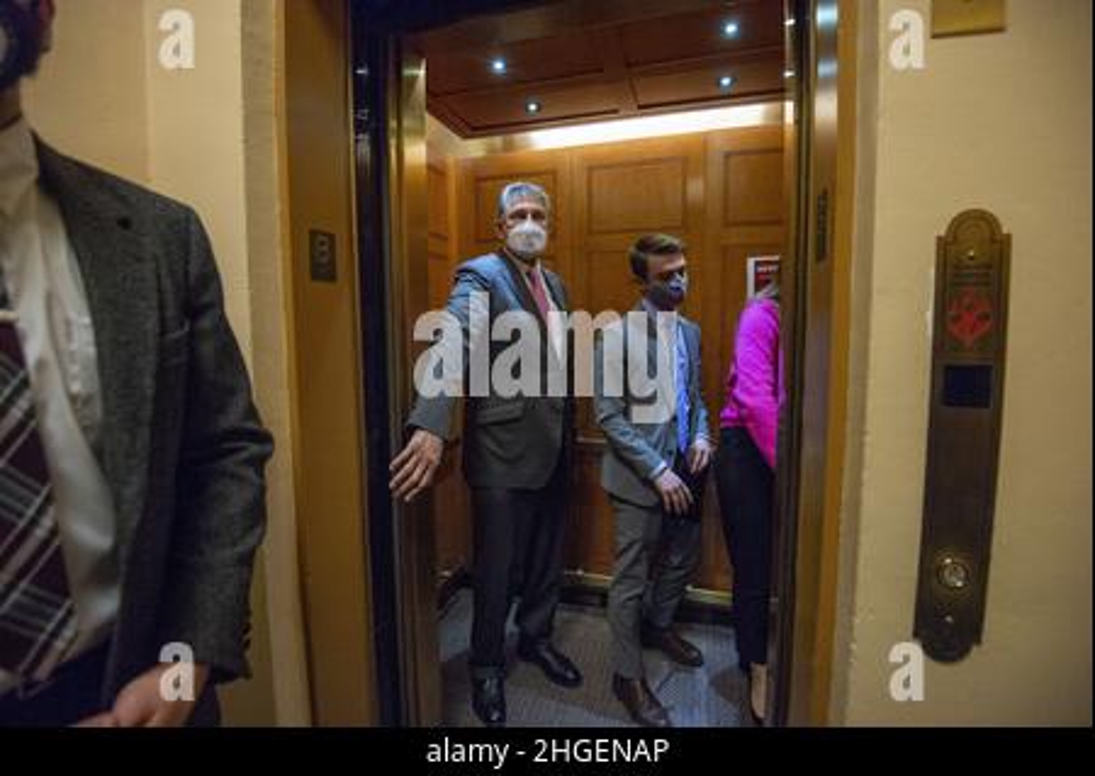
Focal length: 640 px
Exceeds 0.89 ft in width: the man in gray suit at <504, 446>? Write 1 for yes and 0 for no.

1

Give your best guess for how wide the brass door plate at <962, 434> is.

0.3 ft

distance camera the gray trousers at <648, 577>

6.8 ft

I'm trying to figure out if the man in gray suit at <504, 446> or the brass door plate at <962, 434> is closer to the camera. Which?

The brass door plate

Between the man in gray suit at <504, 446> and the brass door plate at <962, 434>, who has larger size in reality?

The man in gray suit

